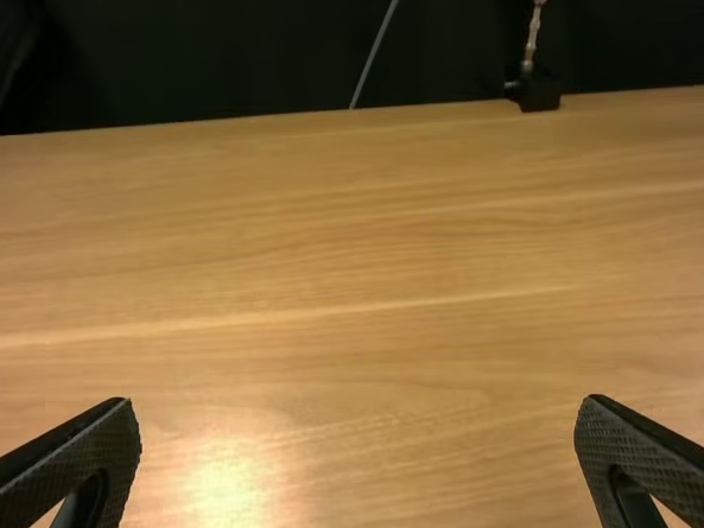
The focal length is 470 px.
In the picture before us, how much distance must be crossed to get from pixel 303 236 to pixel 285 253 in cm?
2.4

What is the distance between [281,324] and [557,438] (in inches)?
6.61

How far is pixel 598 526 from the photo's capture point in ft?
0.638

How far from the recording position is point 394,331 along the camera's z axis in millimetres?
287

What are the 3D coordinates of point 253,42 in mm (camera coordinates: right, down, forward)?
(-119, -269, 561)

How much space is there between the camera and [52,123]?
0.584m

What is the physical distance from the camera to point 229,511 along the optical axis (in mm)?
205

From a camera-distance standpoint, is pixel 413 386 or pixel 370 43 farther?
pixel 370 43

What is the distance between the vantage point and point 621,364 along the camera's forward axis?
26.0 cm

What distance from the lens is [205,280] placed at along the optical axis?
0.332 m

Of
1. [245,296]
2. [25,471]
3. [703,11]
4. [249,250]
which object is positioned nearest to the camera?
[25,471]

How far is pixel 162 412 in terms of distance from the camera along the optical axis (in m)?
0.248

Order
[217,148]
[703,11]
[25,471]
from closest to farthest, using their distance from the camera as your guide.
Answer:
[25,471] → [217,148] → [703,11]

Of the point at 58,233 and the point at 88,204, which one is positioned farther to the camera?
the point at 88,204

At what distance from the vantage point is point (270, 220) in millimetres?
391

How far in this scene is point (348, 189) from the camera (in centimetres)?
42.6

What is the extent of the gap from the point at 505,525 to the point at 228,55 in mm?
563

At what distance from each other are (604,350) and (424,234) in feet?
0.499

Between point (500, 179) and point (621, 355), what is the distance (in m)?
0.211

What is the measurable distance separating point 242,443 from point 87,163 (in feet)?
1.291

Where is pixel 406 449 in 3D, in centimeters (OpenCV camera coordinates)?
(2.7, 9.1, 22.6)

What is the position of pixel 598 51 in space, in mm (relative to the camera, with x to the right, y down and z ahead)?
(331, -285, 617)

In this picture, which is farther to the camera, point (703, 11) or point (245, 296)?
point (703, 11)
